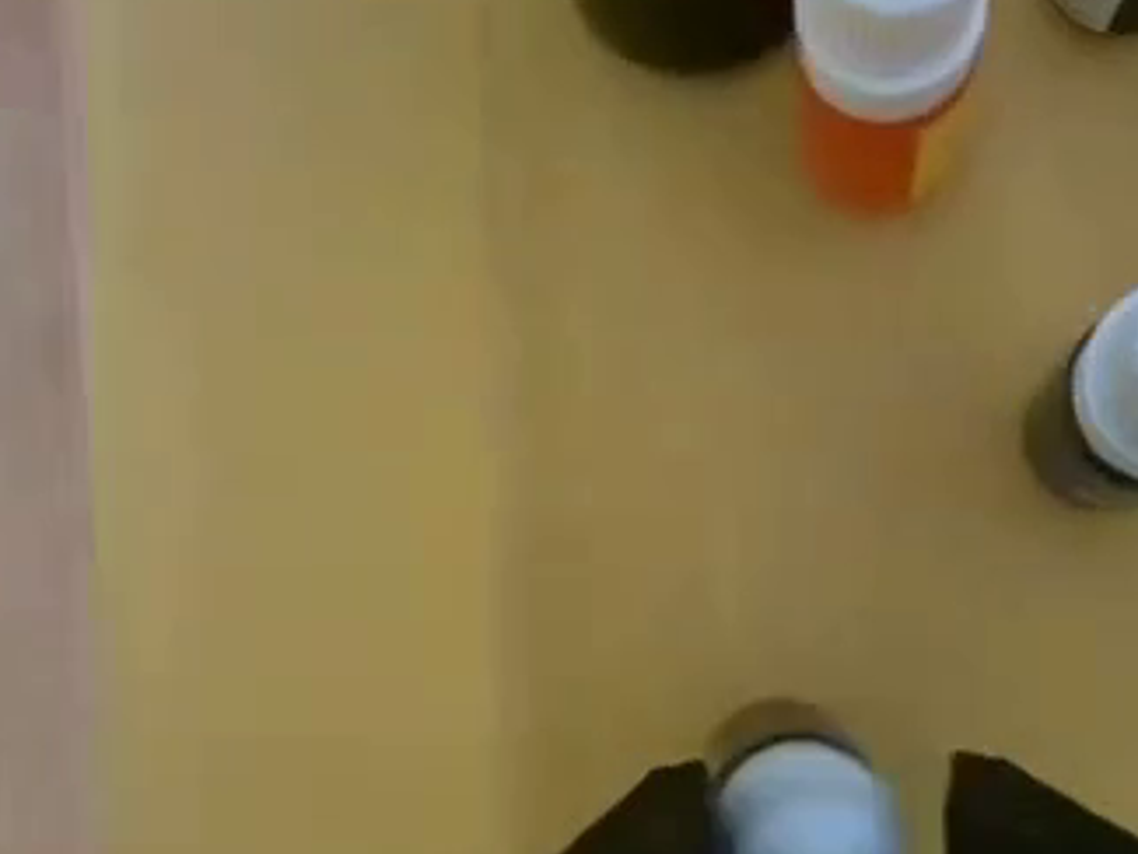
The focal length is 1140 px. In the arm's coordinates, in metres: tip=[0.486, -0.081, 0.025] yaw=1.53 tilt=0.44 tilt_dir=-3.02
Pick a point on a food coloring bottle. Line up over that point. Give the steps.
Food coloring bottle: at (803, 845)
Going straight down, the gripper lands at: (818, 786)
Gap right in the image: about -0.002 m
Gap up in the image: about -0.004 m
Image right, in the arm's axes = (cos(yaw), sin(yaw)) = (cos(1.53), sin(1.53)) = (0.041, 0.999)
Image up, in the arm's axes = (-sin(yaw), cos(yaw)) = (-0.999, 0.041)
Move = gap right * image right + gap up * image up = -0.002 * (0.041, 0.999) + (-0.004) * (-0.999, 0.041) = (0.004, -0.002) m
Target = tip + move = (0.486, -0.081) + (0.004, -0.002) = (0.490, -0.083) m
Length of the move = sqrt(0.004^2 + (-0.002)^2) = 0.004 m
Lined up before moving (within 0.02 m)? 0.004 < 0.02, so yes
